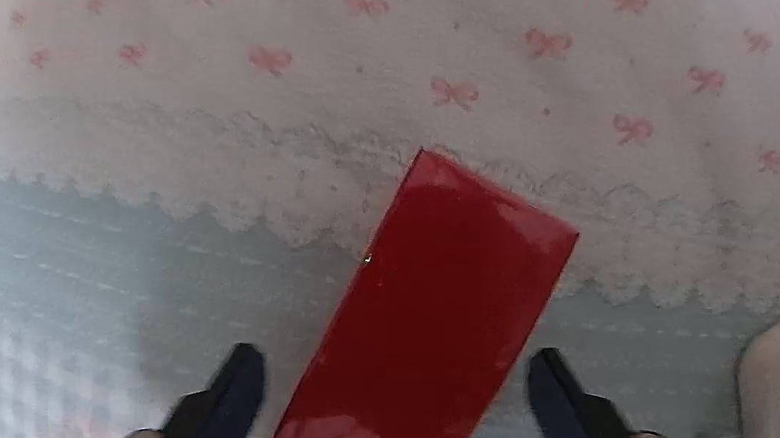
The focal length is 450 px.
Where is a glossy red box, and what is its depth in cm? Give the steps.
Pixel: (420, 360)
Endpoints: (329, 325), (488, 406)
Size in pixels = sqrt((488 - 329)**2 + (406 - 325)**2) = 178 px
Physical size ~ 4.3 cm
Depth = focal length * physical size / size in pixels = 450 * 4.3 / 178 = 10.9 cm
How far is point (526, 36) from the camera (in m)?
0.118
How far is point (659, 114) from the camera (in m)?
0.115
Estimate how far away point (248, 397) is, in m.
0.101
